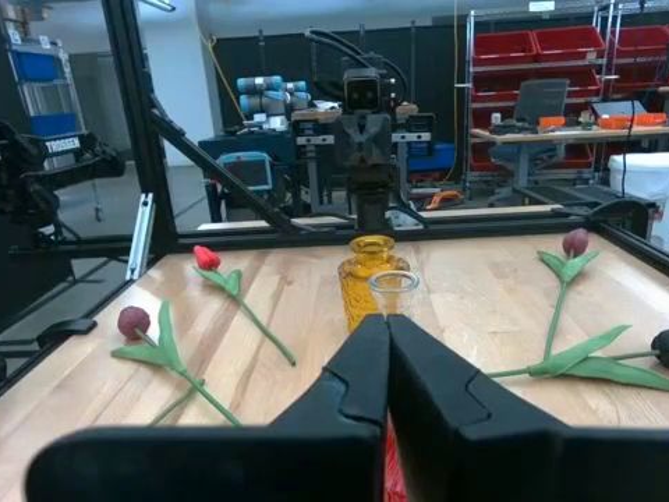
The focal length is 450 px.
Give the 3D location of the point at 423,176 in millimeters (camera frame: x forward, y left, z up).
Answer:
(4402, -870, 732)

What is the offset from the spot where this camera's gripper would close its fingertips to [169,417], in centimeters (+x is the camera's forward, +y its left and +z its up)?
(26.3, 14.9, -11.8)

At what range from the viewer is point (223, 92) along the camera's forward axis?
4.86 m

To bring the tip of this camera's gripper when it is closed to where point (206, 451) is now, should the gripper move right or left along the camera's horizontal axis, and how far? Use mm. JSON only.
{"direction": "left", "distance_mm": 23}

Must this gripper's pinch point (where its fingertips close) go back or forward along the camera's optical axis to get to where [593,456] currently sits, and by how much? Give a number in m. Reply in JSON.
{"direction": "back", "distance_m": 0.075}

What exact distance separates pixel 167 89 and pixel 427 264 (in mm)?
5073

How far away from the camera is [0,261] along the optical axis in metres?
2.49

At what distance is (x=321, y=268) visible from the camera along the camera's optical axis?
66.8cm

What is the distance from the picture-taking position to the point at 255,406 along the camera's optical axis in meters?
0.38

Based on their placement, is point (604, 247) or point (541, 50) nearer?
point (604, 247)

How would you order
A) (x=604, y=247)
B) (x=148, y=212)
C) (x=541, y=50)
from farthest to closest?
(x=541, y=50), (x=148, y=212), (x=604, y=247)

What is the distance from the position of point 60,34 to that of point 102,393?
4.80 metres

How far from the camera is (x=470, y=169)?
4114 millimetres

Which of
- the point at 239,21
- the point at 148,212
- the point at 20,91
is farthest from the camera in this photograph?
the point at 239,21

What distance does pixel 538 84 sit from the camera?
3.54 metres

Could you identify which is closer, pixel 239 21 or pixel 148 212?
pixel 148 212

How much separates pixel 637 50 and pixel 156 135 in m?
4.71

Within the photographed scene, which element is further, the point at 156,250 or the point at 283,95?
the point at 283,95

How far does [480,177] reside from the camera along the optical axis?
4076 mm

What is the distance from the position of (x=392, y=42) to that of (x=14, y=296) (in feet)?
12.53

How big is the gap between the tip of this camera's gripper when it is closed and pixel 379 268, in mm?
330

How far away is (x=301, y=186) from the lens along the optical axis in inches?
122.99

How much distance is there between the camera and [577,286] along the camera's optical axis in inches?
21.53

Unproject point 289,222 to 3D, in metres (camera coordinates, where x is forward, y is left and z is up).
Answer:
(0.766, 0.076, 0.048)

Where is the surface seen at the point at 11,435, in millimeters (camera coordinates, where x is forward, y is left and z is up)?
(365, 260, -149)

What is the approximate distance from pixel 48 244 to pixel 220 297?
0.42 metres
